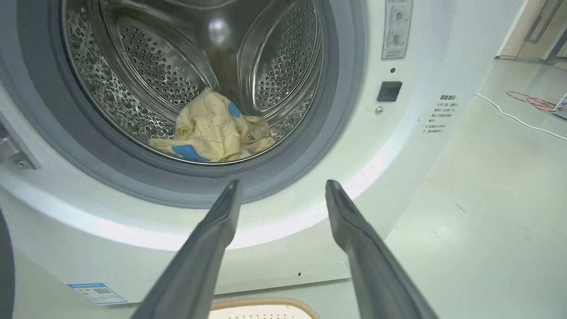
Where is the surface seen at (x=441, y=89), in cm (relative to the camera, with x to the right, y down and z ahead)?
(15.9, -6.5, 21.2)

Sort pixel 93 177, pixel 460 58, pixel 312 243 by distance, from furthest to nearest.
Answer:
pixel 312 243, pixel 93 177, pixel 460 58

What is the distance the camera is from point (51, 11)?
0.182 m

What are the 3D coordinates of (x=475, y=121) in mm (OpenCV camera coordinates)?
(1155, -199, 1255)

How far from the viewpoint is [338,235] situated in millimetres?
86

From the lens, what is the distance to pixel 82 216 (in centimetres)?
26.8

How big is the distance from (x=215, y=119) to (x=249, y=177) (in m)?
0.153

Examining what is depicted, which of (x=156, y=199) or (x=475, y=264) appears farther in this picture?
(x=475, y=264)

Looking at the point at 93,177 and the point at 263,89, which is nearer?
the point at 93,177

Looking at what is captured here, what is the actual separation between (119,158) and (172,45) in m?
0.340

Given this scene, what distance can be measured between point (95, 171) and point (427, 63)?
1.192 ft

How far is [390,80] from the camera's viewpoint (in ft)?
0.709

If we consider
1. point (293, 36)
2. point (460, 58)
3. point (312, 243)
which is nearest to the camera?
point (460, 58)

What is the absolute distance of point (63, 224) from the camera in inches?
10.09

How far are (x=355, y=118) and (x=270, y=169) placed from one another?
12.8cm

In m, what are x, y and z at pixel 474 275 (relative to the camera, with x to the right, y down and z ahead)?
(0.495, 0.313, 0.535)

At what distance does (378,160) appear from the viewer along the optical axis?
27.3cm

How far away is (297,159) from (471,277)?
61.6 centimetres

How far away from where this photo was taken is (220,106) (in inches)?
15.76

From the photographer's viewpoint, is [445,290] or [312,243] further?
[445,290]

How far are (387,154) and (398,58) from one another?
0.113 m

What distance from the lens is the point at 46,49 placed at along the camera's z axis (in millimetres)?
184

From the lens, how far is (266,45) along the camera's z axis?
19.39 inches
